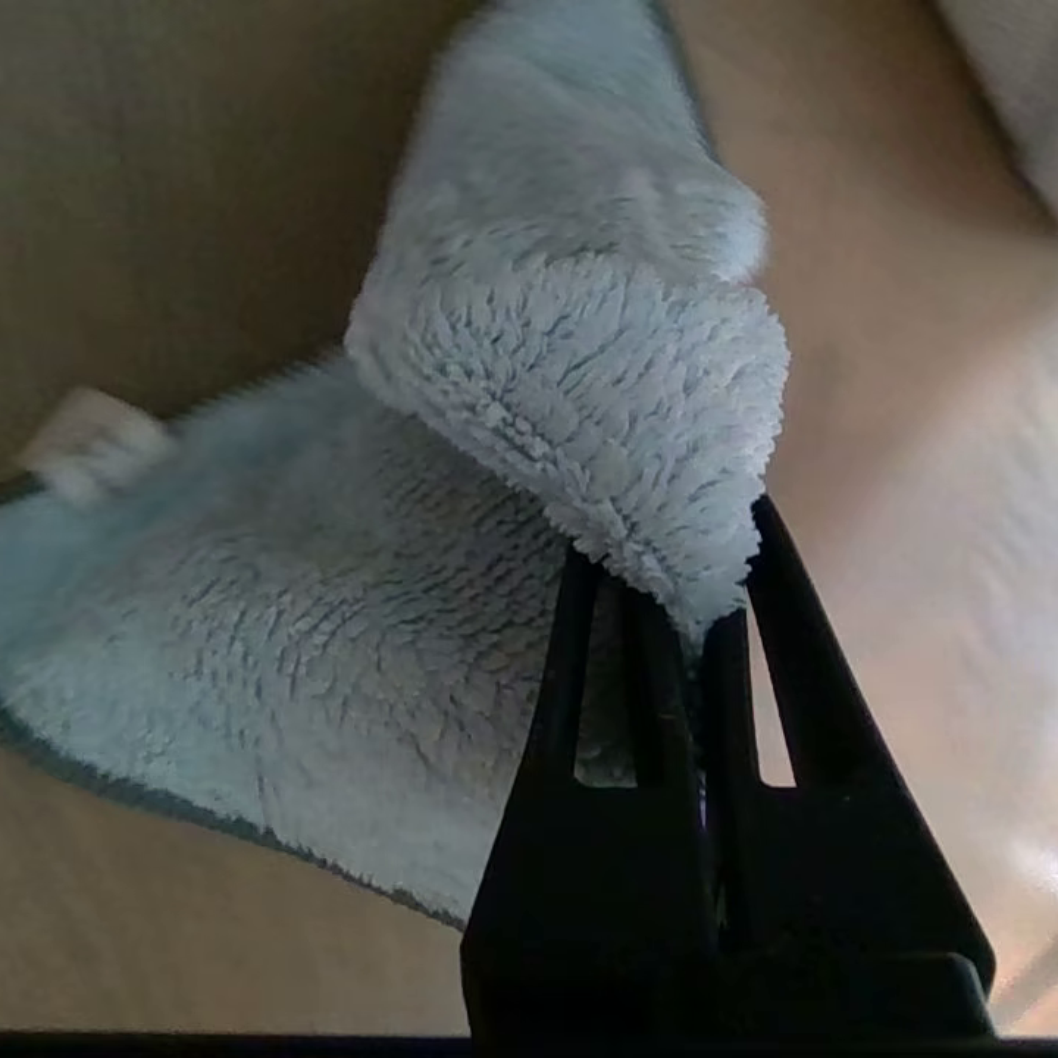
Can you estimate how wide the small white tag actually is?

2.0 centimetres

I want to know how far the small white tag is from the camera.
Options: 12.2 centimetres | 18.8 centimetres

18.8 centimetres

